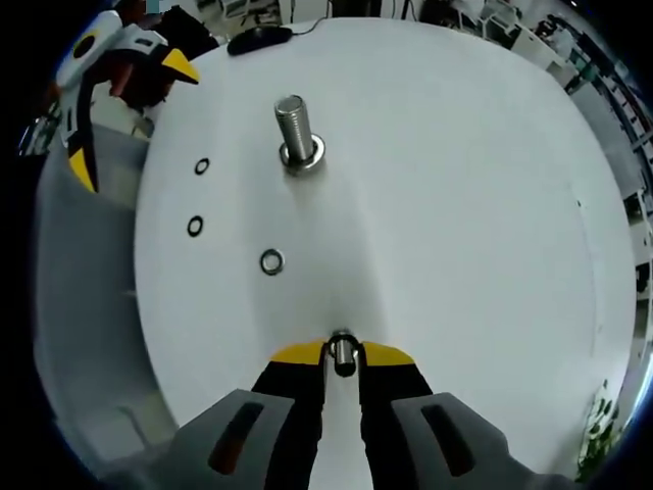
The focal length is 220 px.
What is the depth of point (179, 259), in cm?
15.6
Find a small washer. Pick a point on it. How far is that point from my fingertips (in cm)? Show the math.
Where the fingertips would meet: at (340, 348), depth: about 12.5 cm
Small washer: at (272, 260), depth: about 15.3 cm
Forward = object depth - fingertip depth = 15.3 - 12.5 = 2.8 cm
Right of the fingertips: about -4.8 cm
Down from the fingertips: about -5.4 cm
Straight-line distance = sqrt(forward^2 + right^2 + down^2) = sqrt(2.8^2 + (-4.8)^2 + (-5.4)^2) = 7.7 cm
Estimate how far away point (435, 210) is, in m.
0.156
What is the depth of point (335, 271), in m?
0.150
